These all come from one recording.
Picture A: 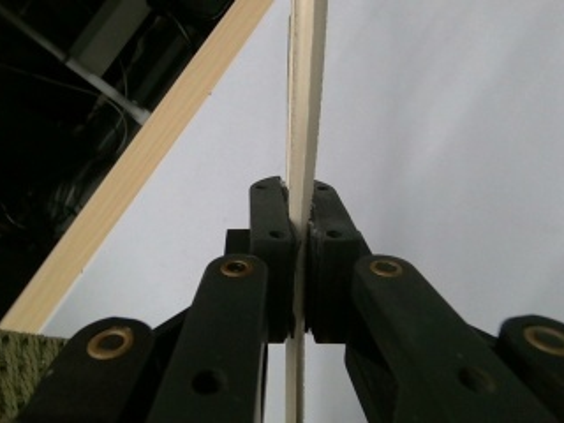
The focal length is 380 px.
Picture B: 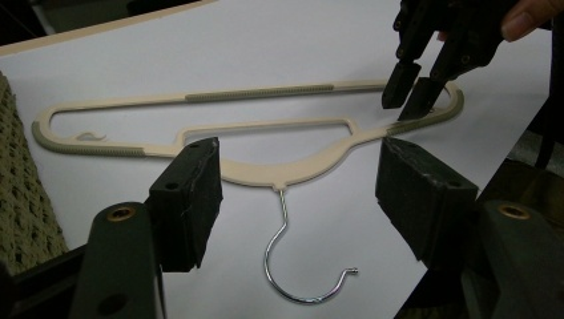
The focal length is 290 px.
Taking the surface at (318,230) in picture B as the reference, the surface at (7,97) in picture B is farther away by 76 millimetres.
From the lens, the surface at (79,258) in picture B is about 66 millimetres away.
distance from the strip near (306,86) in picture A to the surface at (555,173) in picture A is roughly 158 millimetres
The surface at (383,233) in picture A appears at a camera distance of 210 millimetres.
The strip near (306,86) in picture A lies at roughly 78 millimetres from the camera.
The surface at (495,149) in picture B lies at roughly 251 millimetres from the camera.
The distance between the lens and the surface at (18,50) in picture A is 1274 millimetres.
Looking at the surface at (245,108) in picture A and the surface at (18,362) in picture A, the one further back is the surface at (245,108) in picture A.
